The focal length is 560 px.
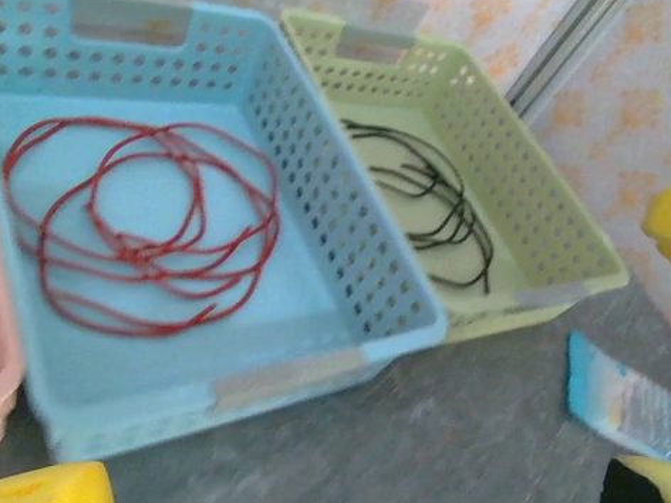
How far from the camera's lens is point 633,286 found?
585 millimetres

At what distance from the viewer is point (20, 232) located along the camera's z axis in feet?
1.080

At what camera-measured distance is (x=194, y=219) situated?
1.284ft

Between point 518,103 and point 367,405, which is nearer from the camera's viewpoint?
point 367,405

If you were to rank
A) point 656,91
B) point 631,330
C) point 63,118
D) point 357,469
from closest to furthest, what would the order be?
point 357,469, point 63,118, point 631,330, point 656,91

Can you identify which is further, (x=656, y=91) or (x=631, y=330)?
(x=656, y=91)

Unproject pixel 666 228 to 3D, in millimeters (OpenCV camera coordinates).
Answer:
(115, -8, 192)

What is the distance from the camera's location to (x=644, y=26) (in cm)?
64.1

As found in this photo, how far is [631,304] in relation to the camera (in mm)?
562

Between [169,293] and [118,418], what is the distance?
14.4 centimetres

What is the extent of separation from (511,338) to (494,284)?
52 millimetres

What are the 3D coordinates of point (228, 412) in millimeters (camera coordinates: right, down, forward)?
(-57, 85, 292)

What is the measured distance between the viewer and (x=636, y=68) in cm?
65.1

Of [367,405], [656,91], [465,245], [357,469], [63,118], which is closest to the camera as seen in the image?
[357,469]

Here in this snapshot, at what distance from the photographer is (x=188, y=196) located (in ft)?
1.317

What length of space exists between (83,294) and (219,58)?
220 millimetres

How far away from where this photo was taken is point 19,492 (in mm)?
79

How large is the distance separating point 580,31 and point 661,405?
45.3 cm

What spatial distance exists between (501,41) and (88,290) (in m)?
0.568

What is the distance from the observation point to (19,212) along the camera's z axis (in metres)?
0.334

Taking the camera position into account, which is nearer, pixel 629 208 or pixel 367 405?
pixel 367 405

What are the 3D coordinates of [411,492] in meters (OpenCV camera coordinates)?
(0.046, 0.147, 0.333)

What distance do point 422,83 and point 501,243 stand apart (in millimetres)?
186
